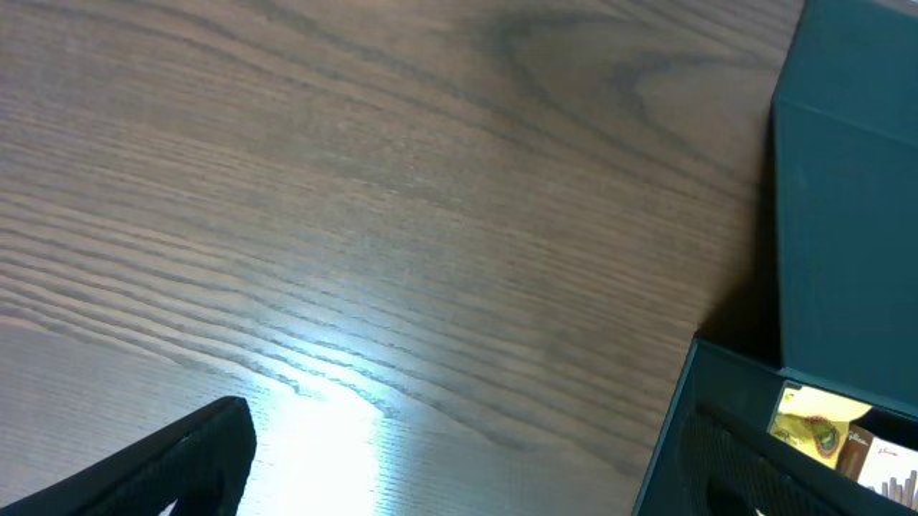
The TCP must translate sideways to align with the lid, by 25cm to the right.
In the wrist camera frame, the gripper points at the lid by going up.
